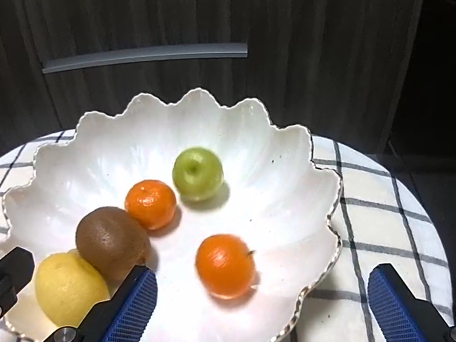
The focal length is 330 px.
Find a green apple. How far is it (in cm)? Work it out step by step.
Pixel: (196, 172)
Opposite edges: (197, 147), (197, 200)
Span in pixels = 200 - 147 = 53 px
Physical span ≈ 4.7 cm
Distance from the camera = focal length * physical span / span in pixels = 330 * 4.7 / 53 = 29.3 cm
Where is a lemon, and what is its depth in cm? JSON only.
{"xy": [67, 284], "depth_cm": 18.1}
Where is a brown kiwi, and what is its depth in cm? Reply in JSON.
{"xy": [112, 241], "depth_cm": 21.8}
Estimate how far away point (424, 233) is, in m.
0.291
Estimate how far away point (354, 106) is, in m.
0.855
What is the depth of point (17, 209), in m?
0.229
